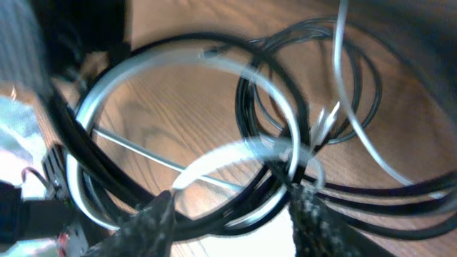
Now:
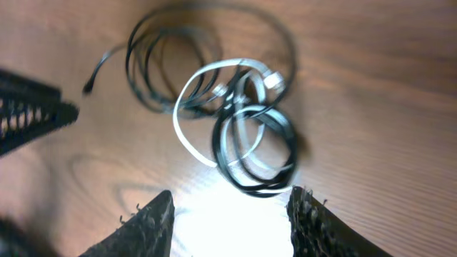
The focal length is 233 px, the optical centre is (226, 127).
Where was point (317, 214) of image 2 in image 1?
on the gripper
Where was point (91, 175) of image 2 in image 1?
[159, 152]
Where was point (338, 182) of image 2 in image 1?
out of view
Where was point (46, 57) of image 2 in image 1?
[159, 26]
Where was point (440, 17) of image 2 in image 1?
out of view
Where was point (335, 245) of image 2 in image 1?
on the gripper
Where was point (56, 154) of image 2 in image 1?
[135, 120]
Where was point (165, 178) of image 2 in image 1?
[239, 185]
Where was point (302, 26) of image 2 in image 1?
out of view
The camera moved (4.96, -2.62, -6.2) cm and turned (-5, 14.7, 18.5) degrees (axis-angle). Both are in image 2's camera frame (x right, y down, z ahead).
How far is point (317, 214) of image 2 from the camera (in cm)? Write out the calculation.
Match in image 1: it moves with the camera, so can't triangulate
Estimated depth ≈ 7.3 cm
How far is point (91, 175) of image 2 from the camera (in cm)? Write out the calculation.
Match in image 1: (159, 152)
Lens distortion: small
Corrected for the turn = (159, 152) rotated by (5, -14.7, -18.5) degrees = (99, 166)
Disparity in y = 166 − 175 = -9 px, too small to triangulate
Estimated depth ≈ 36.9 cm
